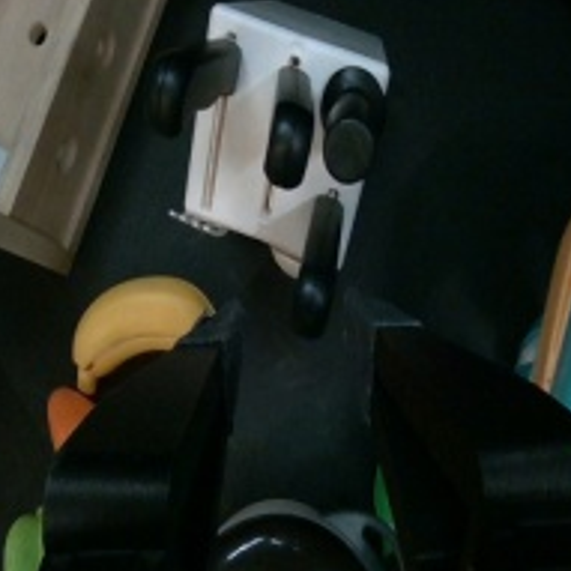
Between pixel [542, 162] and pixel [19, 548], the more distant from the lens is pixel [542, 162].
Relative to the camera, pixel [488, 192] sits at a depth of 11 inches.
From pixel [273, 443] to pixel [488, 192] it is 7 inches.
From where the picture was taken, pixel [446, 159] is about 12 inches away.
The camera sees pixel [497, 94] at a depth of 12 inches.
